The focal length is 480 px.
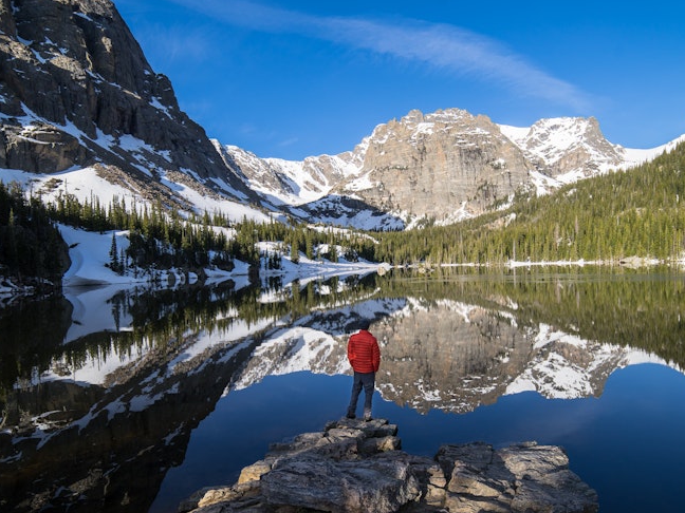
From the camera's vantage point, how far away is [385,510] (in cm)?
769

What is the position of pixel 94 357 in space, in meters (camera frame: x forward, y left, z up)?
(24.71, 12.51, -5.09)

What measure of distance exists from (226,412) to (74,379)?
7779 millimetres

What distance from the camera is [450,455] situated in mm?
11187

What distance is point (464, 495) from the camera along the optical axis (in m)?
8.45

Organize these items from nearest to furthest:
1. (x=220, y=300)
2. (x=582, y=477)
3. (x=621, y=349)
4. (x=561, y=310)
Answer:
1. (x=582, y=477)
2. (x=621, y=349)
3. (x=561, y=310)
4. (x=220, y=300)

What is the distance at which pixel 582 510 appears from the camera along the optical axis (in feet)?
26.4

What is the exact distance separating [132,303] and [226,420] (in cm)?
4747

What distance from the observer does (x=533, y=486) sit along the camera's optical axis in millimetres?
8731

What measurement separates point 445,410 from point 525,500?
8316 millimetres

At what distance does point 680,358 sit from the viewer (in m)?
20.6

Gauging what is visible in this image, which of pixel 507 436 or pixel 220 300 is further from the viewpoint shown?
pixel 220 300

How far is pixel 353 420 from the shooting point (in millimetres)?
13914

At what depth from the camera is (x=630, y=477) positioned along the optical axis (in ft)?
34.4

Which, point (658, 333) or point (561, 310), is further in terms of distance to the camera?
point (561, 310)

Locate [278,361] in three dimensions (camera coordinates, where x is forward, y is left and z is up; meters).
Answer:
(25.20, 3.30, -5.43)

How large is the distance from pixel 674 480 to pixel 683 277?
71895 mm

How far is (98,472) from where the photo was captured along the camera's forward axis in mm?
11395

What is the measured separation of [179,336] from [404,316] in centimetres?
1839

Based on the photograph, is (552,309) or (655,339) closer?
(655,339)

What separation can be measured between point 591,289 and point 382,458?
53717 millimetres

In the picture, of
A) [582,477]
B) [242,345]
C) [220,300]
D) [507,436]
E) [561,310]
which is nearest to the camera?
[582,477]

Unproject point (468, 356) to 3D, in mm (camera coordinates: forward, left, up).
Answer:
(24064, -6307, -4963)
